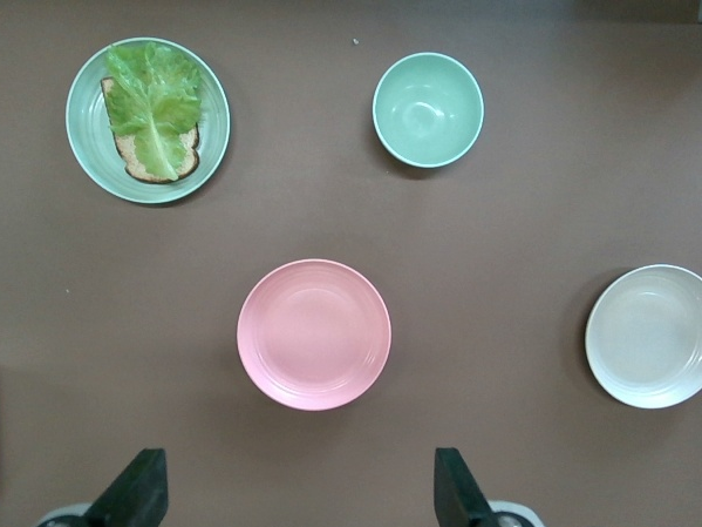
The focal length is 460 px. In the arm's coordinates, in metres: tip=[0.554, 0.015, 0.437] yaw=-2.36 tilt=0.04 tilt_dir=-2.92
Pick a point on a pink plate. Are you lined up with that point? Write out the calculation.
Pink plate: at (315, 333)
Spot straight below the gripper: (312, 297)
Error right in the image ≈ 0.004 m
Error up in the image ≈ -0.048 m
Image right, in the arm's axes = (cos(yaw), sin(yaw)) = (cos(-2.36), sin(-2.36)) = (-0.710, -0.704)
Image up, in the arm's axes = (-sin(yaw), cos(yaw)) = (0.704, -0.710)
Move = error right × image right + error up × image up = 0.004 × (-0.710, -0.704) + (-0.048) × (0.704, -0.710) = (-0.037, 0.031) m
Goal = tip + move = (0.554, 0.015) + (-0.037, 0.031) = (0.517, 0.046) m
Length of the move = √((-0.037)² + 0.031²) = 0.048 m
Lined up (within 0.02 m)? 0.048 ≥ 0.02, so no
